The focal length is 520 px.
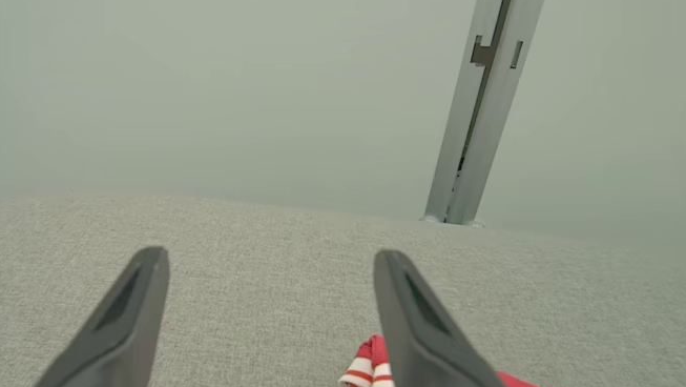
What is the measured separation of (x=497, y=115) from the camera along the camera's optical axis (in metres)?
0.76

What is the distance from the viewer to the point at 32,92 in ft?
2.33

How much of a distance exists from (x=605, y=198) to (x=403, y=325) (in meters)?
0.82

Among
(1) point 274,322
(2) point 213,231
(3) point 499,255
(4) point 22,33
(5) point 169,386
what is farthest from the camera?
(4) point 22,33

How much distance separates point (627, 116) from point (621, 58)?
81mm

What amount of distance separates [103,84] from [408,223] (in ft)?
1.65

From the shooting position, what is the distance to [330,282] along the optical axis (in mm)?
357

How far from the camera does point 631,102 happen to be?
2.501ft

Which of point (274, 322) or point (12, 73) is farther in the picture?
point (12, 73)

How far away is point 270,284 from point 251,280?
0.045 ft

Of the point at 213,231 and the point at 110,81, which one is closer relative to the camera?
the point at 213,231

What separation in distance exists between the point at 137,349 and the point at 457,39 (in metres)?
0.70

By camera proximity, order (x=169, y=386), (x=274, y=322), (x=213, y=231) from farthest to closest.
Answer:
(x=213, y=231)
(x=274, y=322)
(x=169, y=386)

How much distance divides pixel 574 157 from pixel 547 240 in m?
0.35

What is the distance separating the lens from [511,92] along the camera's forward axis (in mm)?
749

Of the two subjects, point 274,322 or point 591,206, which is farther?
point 591,206

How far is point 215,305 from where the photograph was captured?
31.4cm

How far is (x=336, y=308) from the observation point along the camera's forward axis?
0.33 metres

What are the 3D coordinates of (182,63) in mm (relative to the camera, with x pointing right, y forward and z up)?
(-224, 707, 183)

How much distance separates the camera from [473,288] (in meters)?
0.38

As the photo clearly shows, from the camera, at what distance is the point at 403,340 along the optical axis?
0.286ft

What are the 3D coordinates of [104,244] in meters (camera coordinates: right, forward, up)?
(-0.182, 0.367, -0.038)

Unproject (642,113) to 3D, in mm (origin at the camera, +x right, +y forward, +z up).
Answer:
(397, 769, 106)
